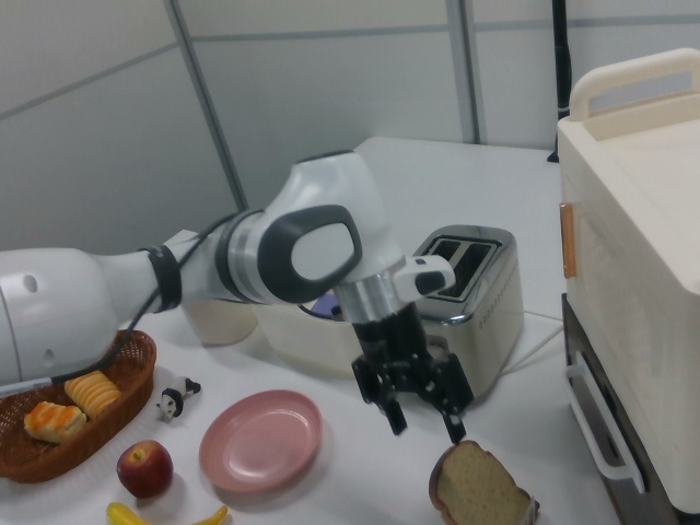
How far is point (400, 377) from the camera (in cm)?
74.0
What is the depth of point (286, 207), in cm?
63.9
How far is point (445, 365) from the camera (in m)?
0.707
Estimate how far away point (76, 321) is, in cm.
49.7
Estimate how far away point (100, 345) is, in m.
0.521
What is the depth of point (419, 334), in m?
0.727
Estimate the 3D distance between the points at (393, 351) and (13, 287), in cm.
38.1
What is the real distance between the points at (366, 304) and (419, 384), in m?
0.115
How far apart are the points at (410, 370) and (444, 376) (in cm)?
4.5
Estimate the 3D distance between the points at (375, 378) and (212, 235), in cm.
26.9
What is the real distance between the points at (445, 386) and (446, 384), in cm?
0.4
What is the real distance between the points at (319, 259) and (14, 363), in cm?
27.1
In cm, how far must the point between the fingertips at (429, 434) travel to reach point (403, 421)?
4.3
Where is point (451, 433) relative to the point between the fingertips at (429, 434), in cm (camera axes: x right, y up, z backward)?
1.9, 1.2, 4.2
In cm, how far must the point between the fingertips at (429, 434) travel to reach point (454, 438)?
4.9
